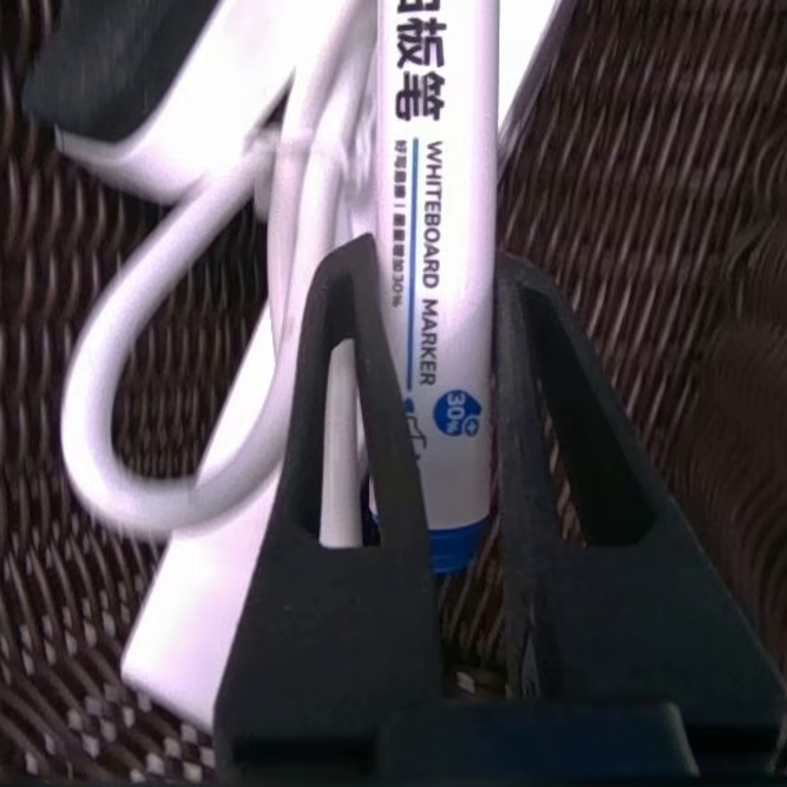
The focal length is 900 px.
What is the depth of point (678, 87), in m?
0.212
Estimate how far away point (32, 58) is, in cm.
19.4
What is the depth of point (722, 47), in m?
0.207
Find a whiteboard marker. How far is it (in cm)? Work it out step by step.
Location: (443, 144)
Endpoints: (386, 185), (495, 186)
Apparent size = √((495 − 386)² + (186 − 185)²) = 109 px
Real size ≈ 1.5 cm
Depth = focal length × real size ÷ apparent size = 900 × 1.5 ÷ 109 = 12.4 cm
